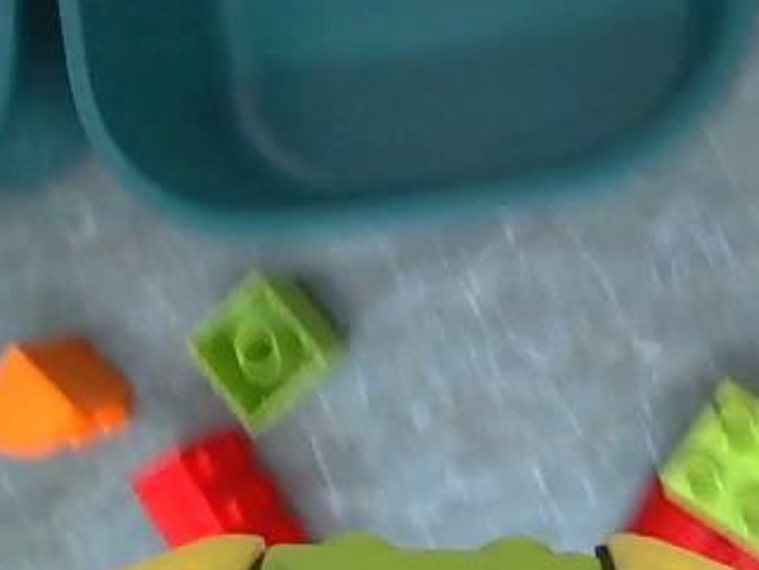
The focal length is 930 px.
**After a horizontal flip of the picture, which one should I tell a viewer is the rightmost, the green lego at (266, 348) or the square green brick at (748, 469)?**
The green lego.

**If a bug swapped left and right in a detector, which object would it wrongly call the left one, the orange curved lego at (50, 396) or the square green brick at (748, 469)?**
The square green brick.

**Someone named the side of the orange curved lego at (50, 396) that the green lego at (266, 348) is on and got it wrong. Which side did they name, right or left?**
Left.

